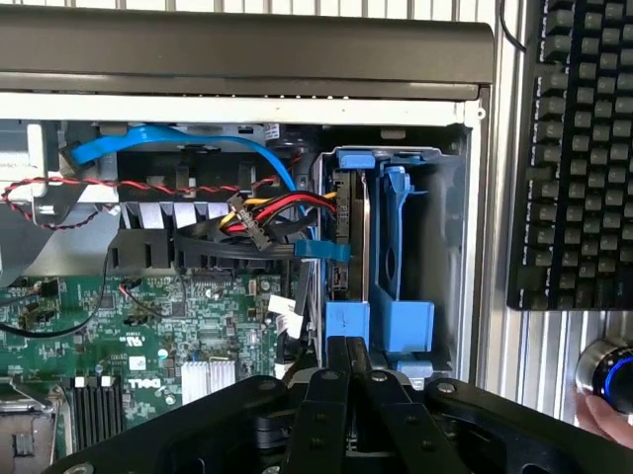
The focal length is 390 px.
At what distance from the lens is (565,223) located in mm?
325

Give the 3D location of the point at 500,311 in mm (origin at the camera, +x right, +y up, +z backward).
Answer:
(175, -67, -367)

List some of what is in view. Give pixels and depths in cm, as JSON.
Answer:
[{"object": "disk", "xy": [353, 242], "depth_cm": 19.5}, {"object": "drive cage wall", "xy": [451, 259], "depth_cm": 20.9}]

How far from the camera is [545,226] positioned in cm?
32.1

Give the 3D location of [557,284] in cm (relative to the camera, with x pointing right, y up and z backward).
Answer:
(20.7, -3.8, -33.1)

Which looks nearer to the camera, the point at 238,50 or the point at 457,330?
the point at 238,50

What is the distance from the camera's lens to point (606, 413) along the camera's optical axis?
344 mm

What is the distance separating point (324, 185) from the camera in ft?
0.636

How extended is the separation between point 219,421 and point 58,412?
0.327 meters

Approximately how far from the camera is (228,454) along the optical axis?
0.304 ft

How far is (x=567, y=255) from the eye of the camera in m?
0.325

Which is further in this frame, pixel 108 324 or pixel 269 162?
pixel 108 324

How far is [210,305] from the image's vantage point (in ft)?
1.079

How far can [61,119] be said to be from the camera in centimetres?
16.2

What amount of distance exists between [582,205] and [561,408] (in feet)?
0.683

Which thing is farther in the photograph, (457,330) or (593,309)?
(593,309)

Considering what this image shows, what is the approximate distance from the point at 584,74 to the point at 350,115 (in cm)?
25.7

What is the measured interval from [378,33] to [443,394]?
148mm
